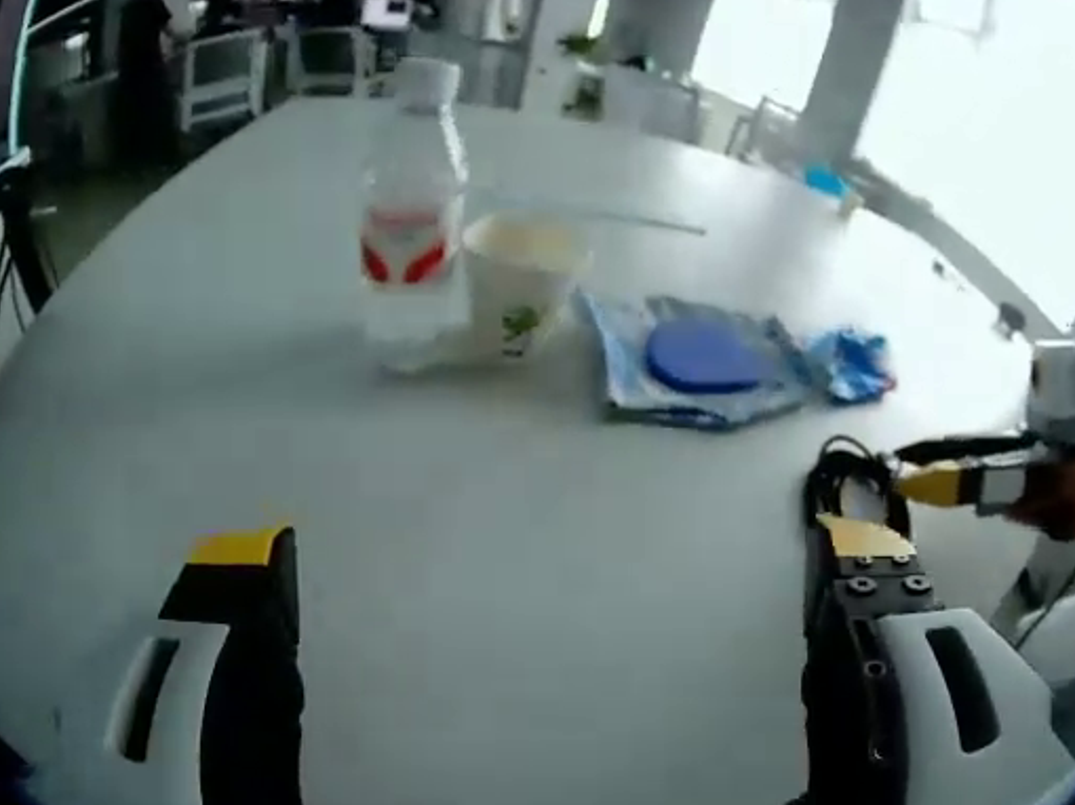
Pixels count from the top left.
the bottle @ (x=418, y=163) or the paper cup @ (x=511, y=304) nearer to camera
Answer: The bottle
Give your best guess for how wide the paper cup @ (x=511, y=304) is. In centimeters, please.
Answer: 5.7 centimeters
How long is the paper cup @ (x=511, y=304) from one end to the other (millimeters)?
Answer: 90 millimeters
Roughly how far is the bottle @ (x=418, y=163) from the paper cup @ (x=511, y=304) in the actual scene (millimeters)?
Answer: 92 millimeters
